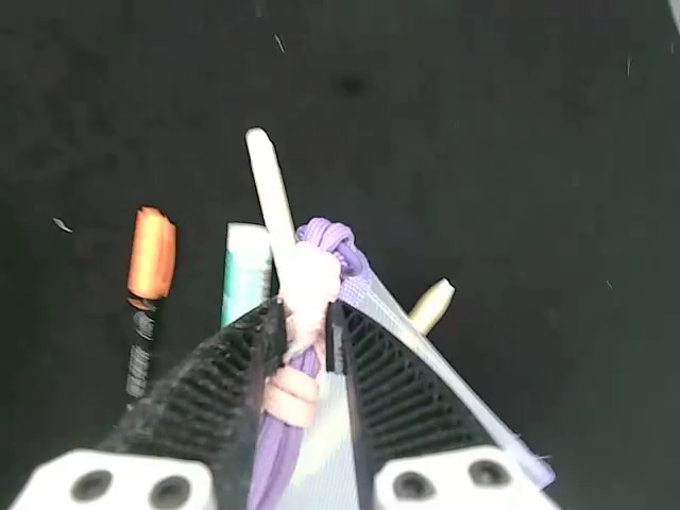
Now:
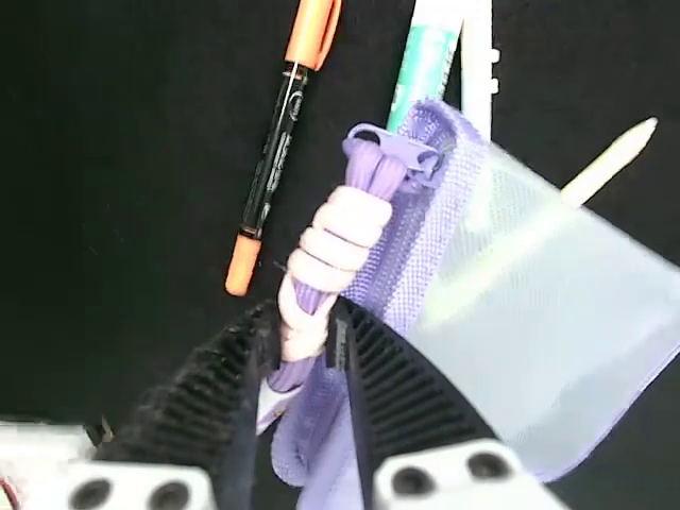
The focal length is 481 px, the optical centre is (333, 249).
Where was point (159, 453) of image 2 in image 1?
on the gripper
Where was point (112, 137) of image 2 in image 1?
out of view
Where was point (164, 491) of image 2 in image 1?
on the gripper
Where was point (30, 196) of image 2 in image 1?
out of view
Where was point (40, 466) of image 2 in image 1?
out of view
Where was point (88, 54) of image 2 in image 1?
out of view
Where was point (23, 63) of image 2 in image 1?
out of view
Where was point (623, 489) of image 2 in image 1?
out of view
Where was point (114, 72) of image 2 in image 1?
out of view
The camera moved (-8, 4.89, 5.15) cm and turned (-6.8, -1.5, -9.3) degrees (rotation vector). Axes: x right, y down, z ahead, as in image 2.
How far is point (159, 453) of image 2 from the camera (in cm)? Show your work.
Match in image 1: it moves with the camera, so can't triangulate
Depth ≈ 8.3 cm
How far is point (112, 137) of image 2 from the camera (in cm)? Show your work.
Match in image 1: out of view, so can't triangulate
Depth ≈ 19.8 cm
